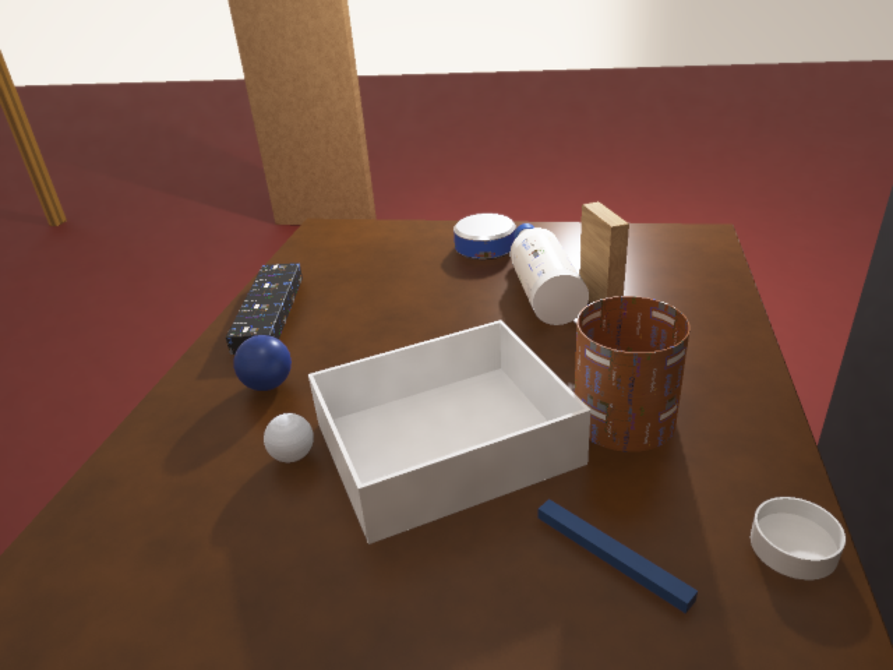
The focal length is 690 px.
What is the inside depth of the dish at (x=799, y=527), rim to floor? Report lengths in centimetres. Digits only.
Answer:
1.5
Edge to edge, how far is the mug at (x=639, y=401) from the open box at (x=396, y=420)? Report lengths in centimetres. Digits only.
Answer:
1.7
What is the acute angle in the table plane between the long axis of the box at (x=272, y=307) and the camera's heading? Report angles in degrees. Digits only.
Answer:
3
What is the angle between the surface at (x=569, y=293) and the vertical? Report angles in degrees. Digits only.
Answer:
0
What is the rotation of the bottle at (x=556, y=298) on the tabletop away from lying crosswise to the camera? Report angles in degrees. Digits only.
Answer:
83
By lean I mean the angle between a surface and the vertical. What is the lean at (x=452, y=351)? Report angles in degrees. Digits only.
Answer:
0
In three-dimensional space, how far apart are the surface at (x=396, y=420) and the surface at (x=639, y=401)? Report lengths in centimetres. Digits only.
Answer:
22.2
